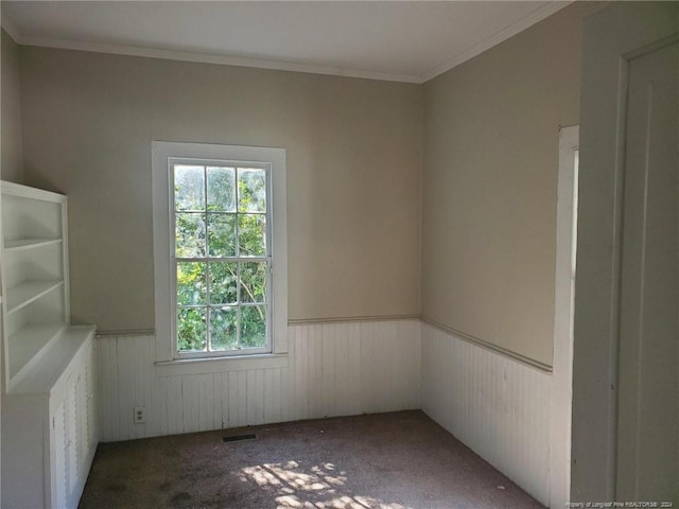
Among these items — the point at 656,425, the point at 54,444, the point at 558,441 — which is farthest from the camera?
the point at 558,441

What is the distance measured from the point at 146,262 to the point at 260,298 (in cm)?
89

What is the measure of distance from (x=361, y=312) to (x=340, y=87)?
1851 mm

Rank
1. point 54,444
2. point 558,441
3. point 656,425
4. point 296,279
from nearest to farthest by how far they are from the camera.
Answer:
1. point 656,425
2. point 54,444
3. point 558,441
4. point 296,279

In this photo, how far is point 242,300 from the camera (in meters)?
3.69

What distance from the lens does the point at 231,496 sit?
274 centimetres

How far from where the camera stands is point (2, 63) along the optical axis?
2838 mm

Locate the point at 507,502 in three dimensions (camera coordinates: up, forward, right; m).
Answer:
(-1.43, 2.71, 0.97)

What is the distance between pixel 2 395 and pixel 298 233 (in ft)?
7.20

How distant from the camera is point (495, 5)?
262 centimetres

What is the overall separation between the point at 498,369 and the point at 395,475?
950 millimetres

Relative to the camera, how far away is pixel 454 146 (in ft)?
11.6

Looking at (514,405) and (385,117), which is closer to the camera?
(514,405)

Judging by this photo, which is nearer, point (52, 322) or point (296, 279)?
point (52, 322)

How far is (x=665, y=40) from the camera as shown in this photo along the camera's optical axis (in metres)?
0.77

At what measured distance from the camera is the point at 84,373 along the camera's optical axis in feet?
9.50

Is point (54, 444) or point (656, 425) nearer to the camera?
point (656, 425)

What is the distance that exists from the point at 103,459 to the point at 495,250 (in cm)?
297

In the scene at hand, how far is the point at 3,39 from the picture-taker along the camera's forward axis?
113 inches

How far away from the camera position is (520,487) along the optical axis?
9.33 ft

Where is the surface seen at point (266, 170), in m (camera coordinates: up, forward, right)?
(0.66, 3.67, -0.57)

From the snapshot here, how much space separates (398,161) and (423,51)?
2.97 ft

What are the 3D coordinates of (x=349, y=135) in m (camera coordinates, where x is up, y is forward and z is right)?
(0.98, 3.83, 0.08)
